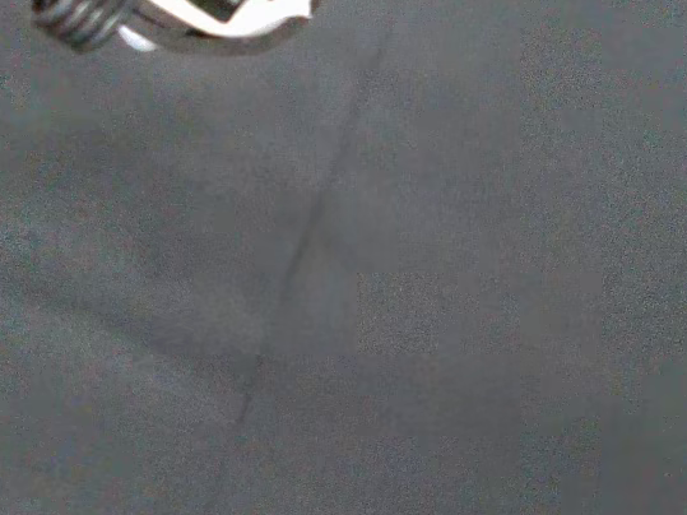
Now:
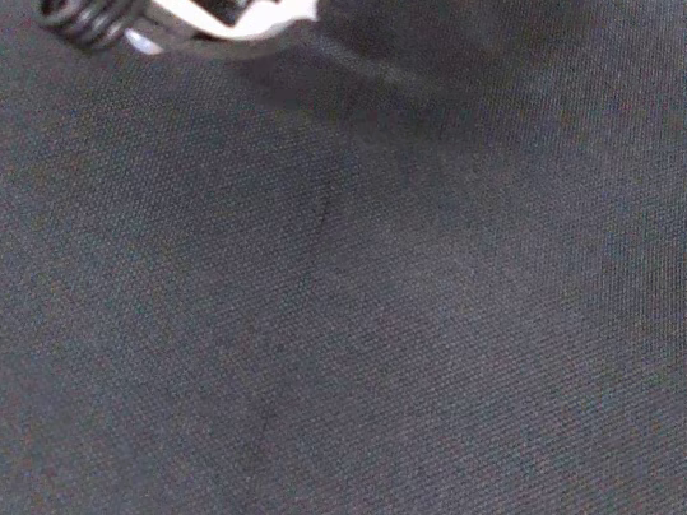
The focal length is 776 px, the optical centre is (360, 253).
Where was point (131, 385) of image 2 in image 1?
[146, 487]
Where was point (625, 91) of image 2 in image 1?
[393, 350]
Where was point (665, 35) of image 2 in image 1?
[420, 320]
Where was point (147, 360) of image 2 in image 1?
[154, 476]
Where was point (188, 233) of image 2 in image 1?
[177, 414]
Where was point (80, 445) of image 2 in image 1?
[123, 513]
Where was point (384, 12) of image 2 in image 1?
[285, 297]
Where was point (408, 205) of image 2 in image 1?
[281, 405]
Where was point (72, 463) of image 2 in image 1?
out of view
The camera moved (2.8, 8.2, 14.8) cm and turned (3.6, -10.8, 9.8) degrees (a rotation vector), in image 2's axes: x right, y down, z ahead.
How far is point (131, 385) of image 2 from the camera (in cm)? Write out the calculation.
Same point in image 1: (146, 487)
Lens distortion: small
With the camera's turn undone = (146, 487) rotated by (-3.6, 10.8, -9.8) degrees = (340, 554)
Parallax in x = 340 − 131 = 209 px
Pixels from centre = 340 − 360 = -20 px
Depth = (focal length × move right − pixels from centre × move ahead) ÷ parallax = (776 × 2.8 − (-20) × 14.8) ÷ 209 = (2172.8 − (-296)) ÷ 209 = 2468.8 ÷ 209 = 11.8 cm
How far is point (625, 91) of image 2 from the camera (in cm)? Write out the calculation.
Same point in image 1: (393, 350)
Lens distortion: small
With the camera's turn undone = (393, 350) rotated by (-3.6, 10.8, -9.8) degrees = (564, 383)
Parallax in y = 383 − 91 = 292 px
Pixels from centre = 383 − 253 = 130 px
Depth = (focal length × move down − pixels from centre × move ahead) ÷ parallax = (776 × 8.2 − 130 × 14.8) ÷ 292 = (6363.2 − 1924) ÷ 292 = 4439.2 ÷ 292 = 15.2 cm
